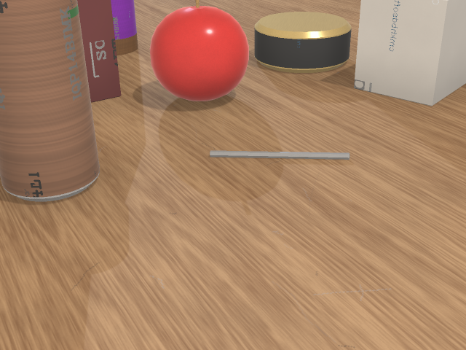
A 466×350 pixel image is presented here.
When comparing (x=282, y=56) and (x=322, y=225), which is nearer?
(x=322, y=225)

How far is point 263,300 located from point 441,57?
257mm

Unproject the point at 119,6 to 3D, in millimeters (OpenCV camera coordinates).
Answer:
(-104, -154, 543)

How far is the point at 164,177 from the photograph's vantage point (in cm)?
33.7

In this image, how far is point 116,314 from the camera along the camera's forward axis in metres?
0.234

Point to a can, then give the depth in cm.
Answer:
(302,41), 48.7 cm

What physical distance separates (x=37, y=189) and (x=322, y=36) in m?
0.279

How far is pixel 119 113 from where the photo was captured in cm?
42.7

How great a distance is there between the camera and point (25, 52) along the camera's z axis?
10.80 inches

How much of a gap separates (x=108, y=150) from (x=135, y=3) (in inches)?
18.12

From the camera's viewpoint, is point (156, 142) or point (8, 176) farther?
point (156, 142)

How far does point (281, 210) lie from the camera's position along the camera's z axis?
30.3 centimetres

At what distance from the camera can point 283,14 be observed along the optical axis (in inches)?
21.54

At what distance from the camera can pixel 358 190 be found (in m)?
0.320

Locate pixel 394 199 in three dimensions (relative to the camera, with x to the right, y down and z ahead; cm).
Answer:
(8.5, 1.3, 31.1)

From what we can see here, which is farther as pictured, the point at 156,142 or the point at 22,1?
the point at 156,142

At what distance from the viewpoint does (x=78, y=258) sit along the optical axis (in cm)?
26.8

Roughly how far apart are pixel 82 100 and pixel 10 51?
0.145ft
